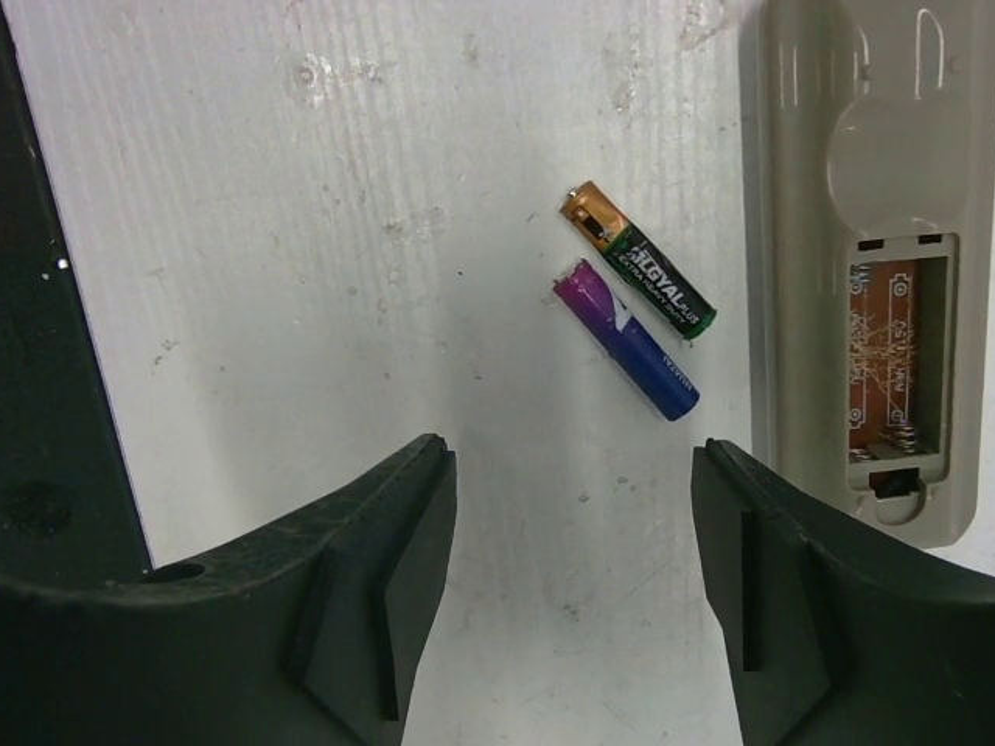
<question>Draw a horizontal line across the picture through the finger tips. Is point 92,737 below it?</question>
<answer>yes</answer>
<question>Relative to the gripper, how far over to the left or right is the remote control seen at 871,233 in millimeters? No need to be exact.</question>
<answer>right by 61</answer>
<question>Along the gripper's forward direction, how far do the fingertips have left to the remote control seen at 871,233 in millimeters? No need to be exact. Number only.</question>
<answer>28</answer>
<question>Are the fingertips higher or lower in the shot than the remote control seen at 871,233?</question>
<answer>lower</answer>
